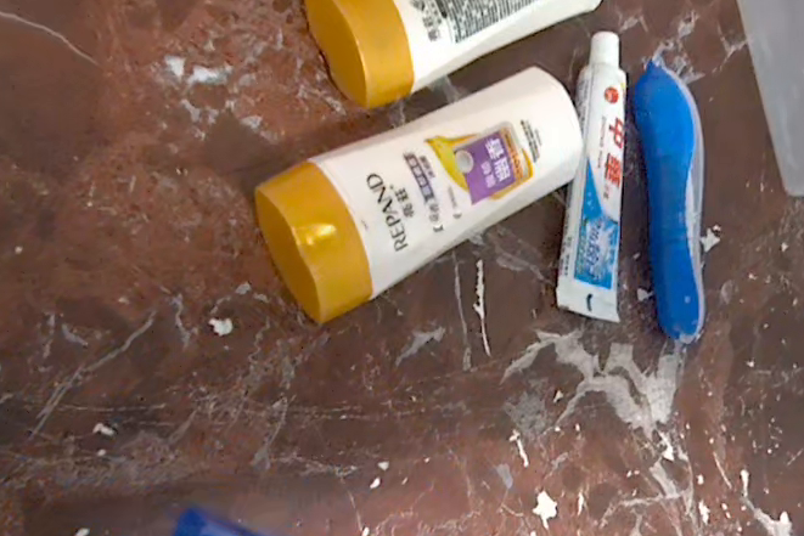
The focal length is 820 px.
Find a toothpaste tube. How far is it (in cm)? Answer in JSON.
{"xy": [591, 223], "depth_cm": 31.1}
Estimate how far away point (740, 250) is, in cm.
37.4
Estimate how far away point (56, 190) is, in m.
0.221
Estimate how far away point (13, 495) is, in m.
0.207
